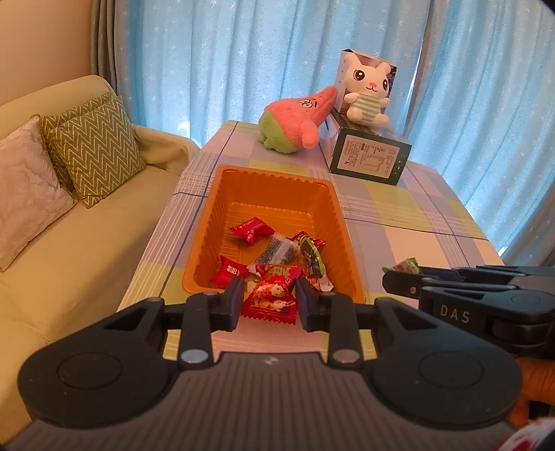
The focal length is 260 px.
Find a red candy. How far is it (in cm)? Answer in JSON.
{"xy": [253, 229], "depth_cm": 40.1}
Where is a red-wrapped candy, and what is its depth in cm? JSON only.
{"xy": [270, 301], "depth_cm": 14.5}
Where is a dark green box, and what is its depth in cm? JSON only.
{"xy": [355, 151], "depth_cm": 60.8}
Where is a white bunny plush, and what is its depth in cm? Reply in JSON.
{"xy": [367, 83], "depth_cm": 53.5}
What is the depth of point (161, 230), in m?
0.408
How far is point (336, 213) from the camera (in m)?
0.416
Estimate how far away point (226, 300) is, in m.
0.103
